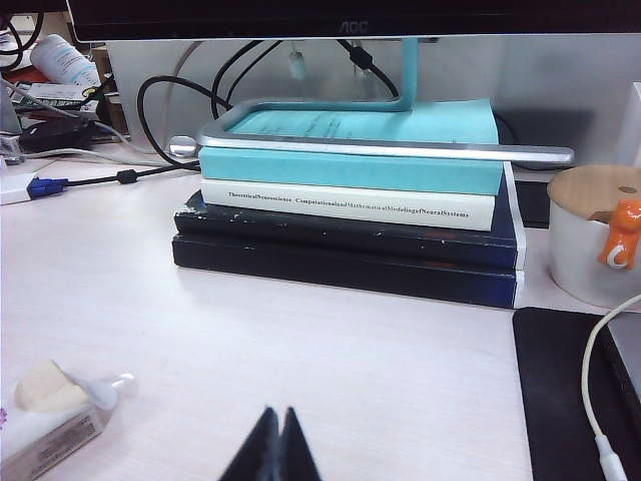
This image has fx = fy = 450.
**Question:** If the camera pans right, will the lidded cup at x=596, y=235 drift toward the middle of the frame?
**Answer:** Yes.

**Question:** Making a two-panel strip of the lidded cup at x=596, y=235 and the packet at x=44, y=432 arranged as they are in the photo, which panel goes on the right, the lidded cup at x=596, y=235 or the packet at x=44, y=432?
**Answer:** The lidded cup.

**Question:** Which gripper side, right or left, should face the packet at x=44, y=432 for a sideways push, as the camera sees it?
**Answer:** Left.

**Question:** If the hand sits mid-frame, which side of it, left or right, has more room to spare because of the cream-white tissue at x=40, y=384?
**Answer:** Right.

